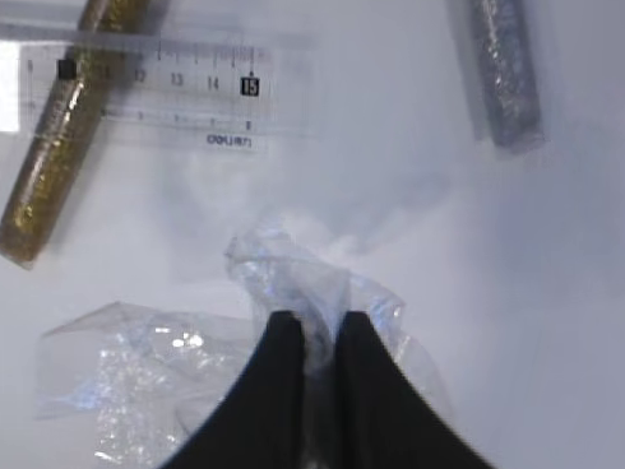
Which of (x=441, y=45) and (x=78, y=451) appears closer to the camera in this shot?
(x=441, y=45)

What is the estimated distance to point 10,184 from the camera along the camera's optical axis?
0.20m

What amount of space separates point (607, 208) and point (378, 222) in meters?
0.07

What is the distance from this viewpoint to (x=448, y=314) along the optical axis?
0.21 metres

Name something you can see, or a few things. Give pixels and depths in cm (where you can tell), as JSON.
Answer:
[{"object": "silver glue pen", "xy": [496, 32], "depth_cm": 16.3}, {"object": "crumpled clear plastic sheet", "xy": [154, 382]}]

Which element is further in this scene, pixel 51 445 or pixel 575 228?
pixel 51 445

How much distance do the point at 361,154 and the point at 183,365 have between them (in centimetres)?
9.2

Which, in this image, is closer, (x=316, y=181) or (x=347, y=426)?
(x=347, y=426)

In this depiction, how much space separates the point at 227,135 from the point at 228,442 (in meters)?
0.12

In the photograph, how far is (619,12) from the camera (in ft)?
0.56

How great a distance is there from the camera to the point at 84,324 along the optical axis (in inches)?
8.47

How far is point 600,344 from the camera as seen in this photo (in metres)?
0.21

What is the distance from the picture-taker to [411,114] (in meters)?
0.18

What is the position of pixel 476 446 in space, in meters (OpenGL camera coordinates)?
(0.057, -0.073, -0.222)

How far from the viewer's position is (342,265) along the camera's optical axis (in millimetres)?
202

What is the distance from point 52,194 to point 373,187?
9.7cm

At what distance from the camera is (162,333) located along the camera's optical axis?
0.693 ft

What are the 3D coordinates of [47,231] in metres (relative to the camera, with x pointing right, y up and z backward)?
(-0.082, 0.001, -0.197)
